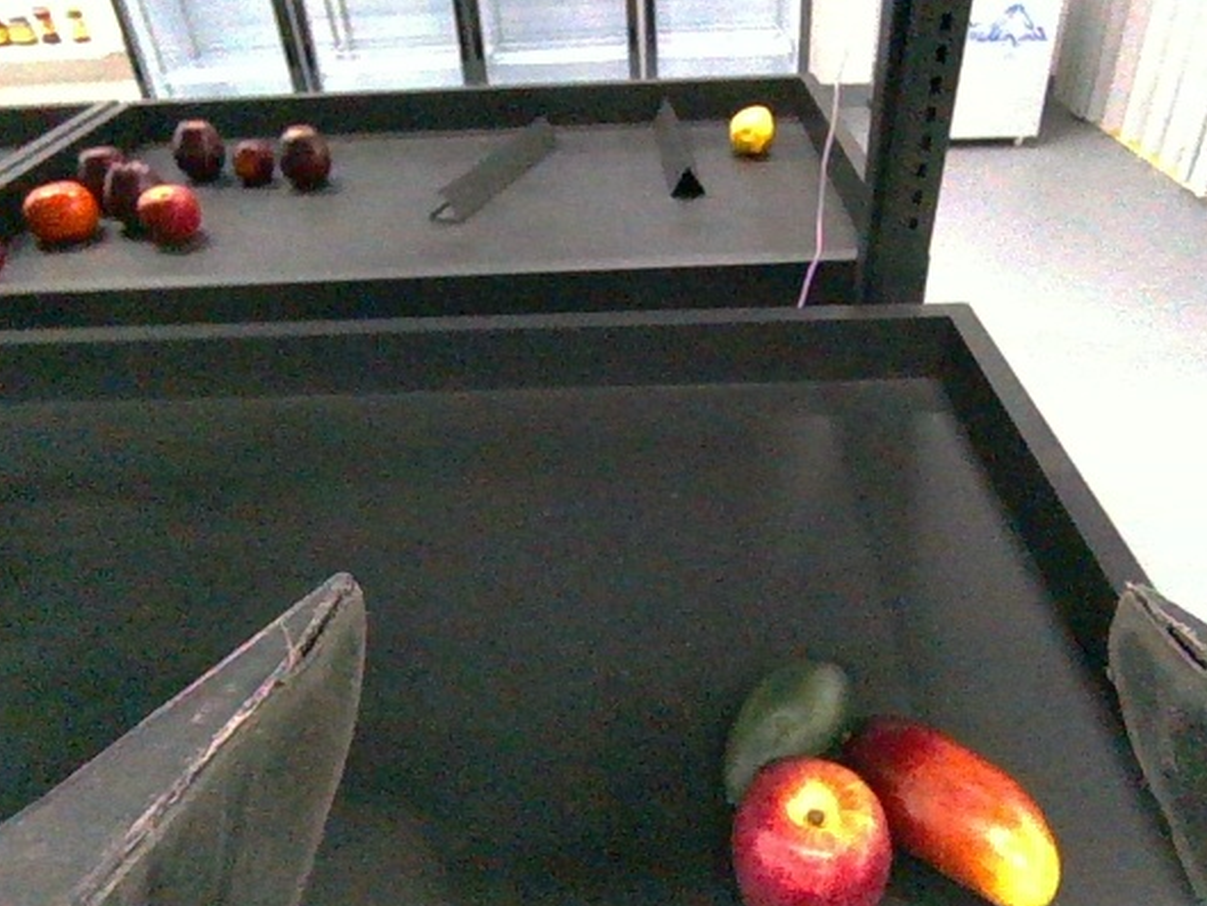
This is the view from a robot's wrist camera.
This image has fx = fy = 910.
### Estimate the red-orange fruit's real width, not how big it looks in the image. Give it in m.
0.06 m

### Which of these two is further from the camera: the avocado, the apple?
The avocado

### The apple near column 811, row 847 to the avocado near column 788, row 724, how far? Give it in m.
0.08 m

